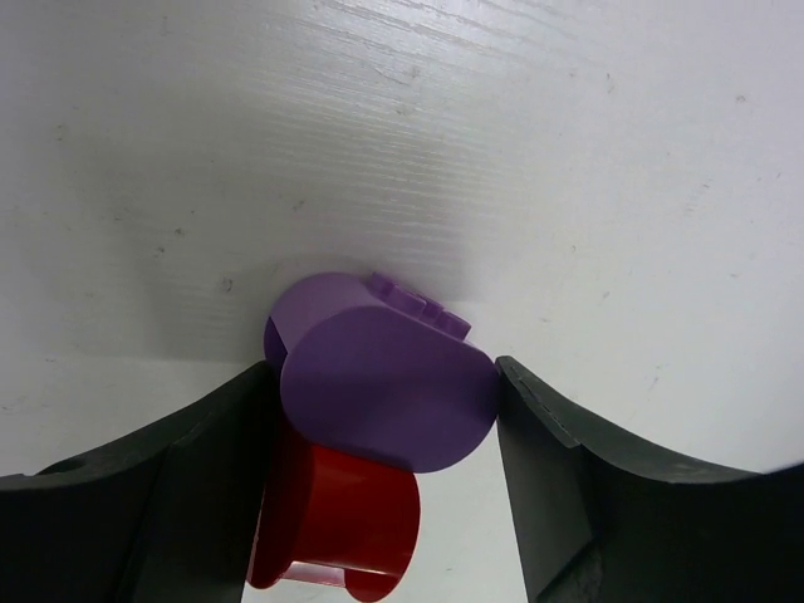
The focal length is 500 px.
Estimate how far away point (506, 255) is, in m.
0.158
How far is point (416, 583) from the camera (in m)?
0.270
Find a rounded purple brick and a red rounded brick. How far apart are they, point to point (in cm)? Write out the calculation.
Rounded purple brick: pixel (383, 377), depth ≈ 11.5 cm
Red rounded brick: pixel (339, 528), depth ≈ 10.9 cm
Gap in the image plane ≈ 3.4 cm
Depth gap = 11.5 - 10.9 = 0.6 cm
Distance = √(gap in the image plane² + depth gap²) = √(3.4² + 0.6²) = 3.5 cm
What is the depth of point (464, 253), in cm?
15.3
